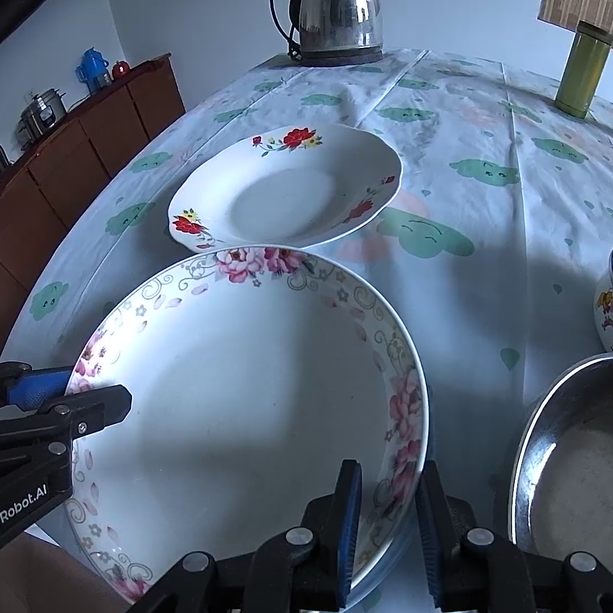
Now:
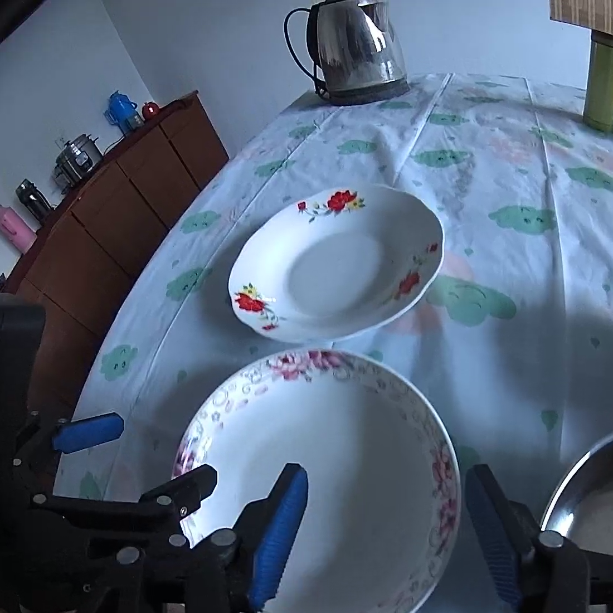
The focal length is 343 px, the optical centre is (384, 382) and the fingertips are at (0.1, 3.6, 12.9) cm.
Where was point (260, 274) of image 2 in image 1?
[203, 201]
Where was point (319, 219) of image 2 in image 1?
[272, 153]
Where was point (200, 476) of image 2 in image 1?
[109, 397]
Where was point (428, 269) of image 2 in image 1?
[382, 197]
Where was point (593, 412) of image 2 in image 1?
[557, 354]
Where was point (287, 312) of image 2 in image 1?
[225, 236]
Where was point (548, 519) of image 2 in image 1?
[523, 454]
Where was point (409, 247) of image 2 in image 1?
[364, 181]
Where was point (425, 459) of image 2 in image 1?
[383, 390]
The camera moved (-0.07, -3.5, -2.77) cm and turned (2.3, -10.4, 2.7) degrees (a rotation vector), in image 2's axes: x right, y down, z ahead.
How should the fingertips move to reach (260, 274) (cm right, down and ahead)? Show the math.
Same point in image 1: (203, 201)
Lens distortion: too large to triangulate
Depth by eye ≈ 27.7 cm
Right of the camera ≈ -10.9 cm
Down from the camera ≈ -9.5 cm
From the fingertips = (right, down, depth) - fingertips = (-10.9, -9.5, 27.7) - (0.1, 3.6, 12.9) = (-11.0, -13.1, 14.8) cm
Between the fingers? no
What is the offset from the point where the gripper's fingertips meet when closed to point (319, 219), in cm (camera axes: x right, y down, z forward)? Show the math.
Same point in image 1: (272, 153)
Lens distortion: too large to triangulate
Depth by eye ≈ 29.7 cm
Right of the camera ≈ -6.2 cm
Down from the camera ≈ -15.6 cm
From the fingertips = (right, down, depth) - fingertips = (-6.2, -15.6, 29.7) - (0.1, 3.6, 12.9) = (-6.3, -19.2, 16.8) cm
Between the fingers? no
